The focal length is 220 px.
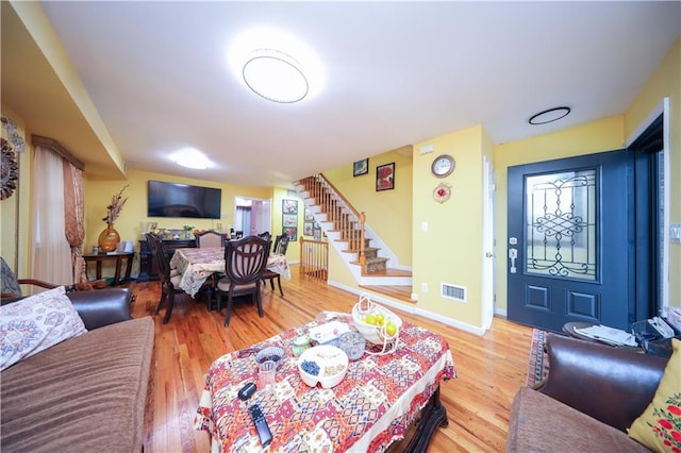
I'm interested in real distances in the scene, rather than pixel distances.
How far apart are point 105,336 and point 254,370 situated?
3.77 ft

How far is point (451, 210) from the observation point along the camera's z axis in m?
2.55

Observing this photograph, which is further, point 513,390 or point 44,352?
point 513,390

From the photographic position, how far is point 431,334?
138 cm

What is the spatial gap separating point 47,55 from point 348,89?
5.81 ft

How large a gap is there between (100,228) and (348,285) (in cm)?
477

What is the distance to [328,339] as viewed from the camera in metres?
1.20

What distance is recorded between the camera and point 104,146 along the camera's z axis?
2523mm

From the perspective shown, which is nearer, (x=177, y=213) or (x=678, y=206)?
(x=678, y=206)

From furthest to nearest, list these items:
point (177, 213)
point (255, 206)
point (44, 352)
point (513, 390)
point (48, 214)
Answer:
1. point (255, 206)
2. point (177, 213)
3. point (48, 214)
4. point (513, 390)
5. point (44, 352)

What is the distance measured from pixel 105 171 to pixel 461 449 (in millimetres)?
5528

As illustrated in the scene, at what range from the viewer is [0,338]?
108 cm

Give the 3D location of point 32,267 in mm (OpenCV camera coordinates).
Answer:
(-3126, 416, 2213)

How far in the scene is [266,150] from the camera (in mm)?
3166

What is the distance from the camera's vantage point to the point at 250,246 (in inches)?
97.3

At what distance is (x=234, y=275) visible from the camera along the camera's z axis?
247cm

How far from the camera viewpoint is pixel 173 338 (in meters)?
2.14

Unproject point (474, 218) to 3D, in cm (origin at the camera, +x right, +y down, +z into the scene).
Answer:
(145, -9, 237)

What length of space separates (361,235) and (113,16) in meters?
3.24

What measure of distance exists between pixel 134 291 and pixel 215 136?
9.78ft

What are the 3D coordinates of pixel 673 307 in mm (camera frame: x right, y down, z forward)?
(1846, 452, 1211)

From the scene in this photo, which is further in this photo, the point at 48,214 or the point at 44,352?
the point at 48,214

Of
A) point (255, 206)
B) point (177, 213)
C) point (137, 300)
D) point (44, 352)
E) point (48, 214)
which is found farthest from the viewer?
point (255, 206)
